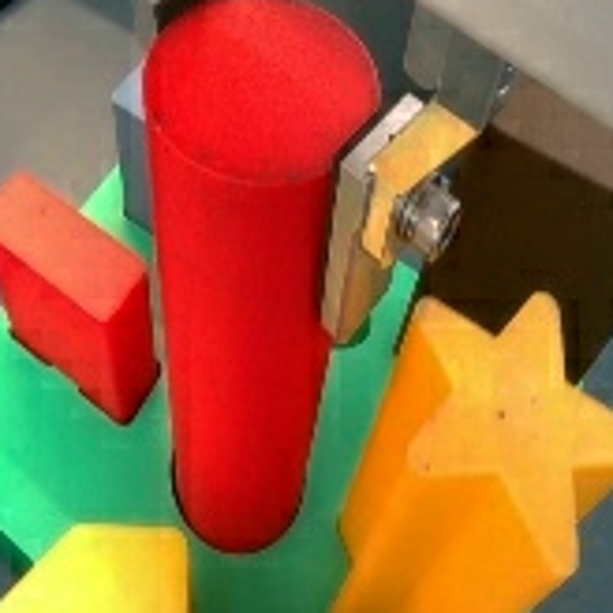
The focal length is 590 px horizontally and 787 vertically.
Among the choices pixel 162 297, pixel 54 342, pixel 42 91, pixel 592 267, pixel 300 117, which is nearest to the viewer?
pixel 300 117

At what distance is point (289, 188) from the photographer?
4.48 inches

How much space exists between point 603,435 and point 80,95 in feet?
1.152

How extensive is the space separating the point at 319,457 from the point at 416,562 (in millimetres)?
82

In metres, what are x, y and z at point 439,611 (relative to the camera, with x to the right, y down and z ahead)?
(0.035, 0.062, 0.160)

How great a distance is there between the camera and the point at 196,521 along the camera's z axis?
0.684 feet

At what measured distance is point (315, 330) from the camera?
152mm

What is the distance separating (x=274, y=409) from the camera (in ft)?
0.536

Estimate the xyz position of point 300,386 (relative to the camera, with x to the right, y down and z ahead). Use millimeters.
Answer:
(-2, 17, 164)

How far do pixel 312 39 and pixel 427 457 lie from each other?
7.5 centimetres

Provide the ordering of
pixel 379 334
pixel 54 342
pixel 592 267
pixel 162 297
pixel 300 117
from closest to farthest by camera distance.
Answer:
pixel 300 117, pixel 162 297, pixel 592 267, pixel 54 342, pixel 379 334

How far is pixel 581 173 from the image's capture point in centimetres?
17.4

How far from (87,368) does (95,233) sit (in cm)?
4.0

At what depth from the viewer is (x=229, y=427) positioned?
16.7 cm

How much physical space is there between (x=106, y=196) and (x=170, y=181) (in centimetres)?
18.0

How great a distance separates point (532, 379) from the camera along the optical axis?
138 millimetres

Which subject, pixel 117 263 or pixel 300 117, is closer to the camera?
pixel 300 117

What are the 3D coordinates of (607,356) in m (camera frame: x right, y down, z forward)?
(0.165, 0.021, 0.341)

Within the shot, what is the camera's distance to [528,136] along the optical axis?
17.8 centimetres

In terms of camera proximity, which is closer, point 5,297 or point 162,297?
point 162,297

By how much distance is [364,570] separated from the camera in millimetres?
161

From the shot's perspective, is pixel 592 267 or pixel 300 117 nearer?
pixel 300 117

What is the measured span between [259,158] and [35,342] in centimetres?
15.4
